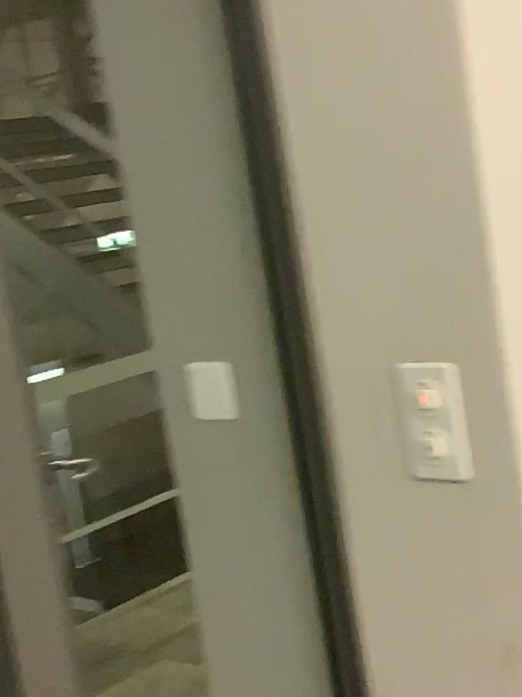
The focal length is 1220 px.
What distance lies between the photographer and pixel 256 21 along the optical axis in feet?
4.99

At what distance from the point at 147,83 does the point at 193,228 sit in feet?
0.70

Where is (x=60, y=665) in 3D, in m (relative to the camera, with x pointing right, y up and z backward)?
(-0.20, -0.32, -1.27)

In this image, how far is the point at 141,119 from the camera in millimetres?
1715

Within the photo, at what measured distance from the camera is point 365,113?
1.43 meters

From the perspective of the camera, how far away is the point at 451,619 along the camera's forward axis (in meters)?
1.51

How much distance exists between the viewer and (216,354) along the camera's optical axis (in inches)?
67.3

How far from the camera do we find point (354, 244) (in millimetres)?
1485

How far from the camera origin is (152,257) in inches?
68.3

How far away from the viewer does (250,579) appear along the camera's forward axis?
5.78 feet

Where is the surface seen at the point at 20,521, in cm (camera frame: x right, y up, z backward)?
(-24, -18, -127)

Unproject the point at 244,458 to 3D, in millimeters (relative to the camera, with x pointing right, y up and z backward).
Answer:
(-22, -153, -1722)

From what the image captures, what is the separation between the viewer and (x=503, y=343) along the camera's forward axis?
1340mm
